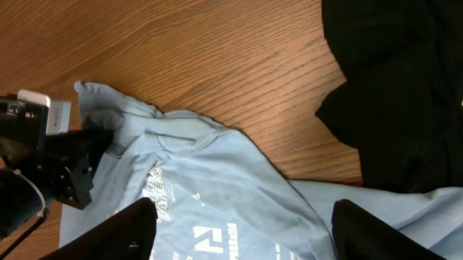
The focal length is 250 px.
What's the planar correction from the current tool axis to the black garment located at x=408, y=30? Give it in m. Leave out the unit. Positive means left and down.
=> (-0.158, -0.052)
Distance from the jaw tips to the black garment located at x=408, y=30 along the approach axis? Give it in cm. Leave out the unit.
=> 18.2
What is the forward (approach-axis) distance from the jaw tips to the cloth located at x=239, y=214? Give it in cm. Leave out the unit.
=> 17.9
